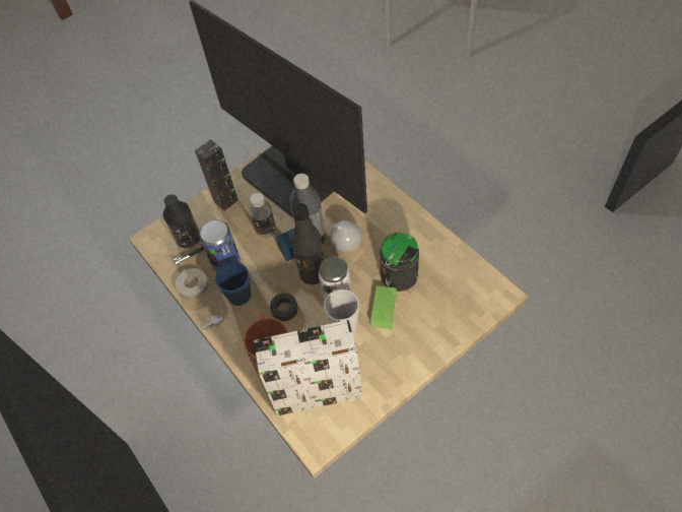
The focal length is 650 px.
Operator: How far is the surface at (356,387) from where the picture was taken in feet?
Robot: Approximately 4.0 feet.
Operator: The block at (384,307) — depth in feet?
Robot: 4.4 feet or so.
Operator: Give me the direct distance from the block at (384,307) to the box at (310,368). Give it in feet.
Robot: About 0.9 feet.
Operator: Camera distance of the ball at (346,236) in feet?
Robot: About 4.6 feet.
